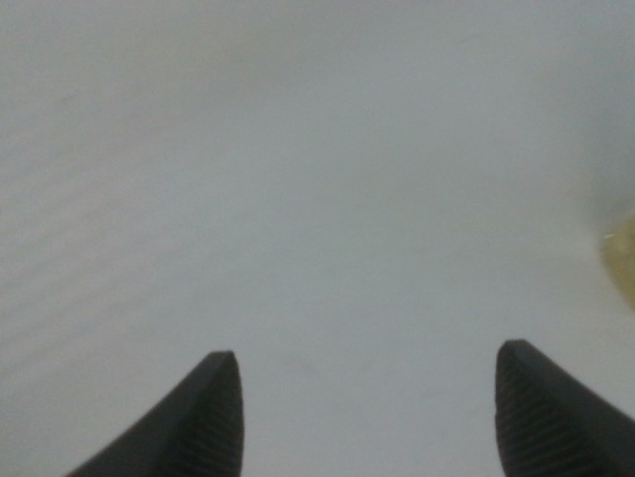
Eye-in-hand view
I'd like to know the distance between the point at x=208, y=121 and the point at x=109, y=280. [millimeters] 120
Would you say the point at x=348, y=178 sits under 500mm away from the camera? Yes.
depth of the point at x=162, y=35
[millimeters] 427
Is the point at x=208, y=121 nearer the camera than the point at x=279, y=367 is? No.
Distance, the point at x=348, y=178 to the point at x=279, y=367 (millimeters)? 126
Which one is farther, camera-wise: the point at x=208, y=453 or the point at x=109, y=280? point at x=109, y=280
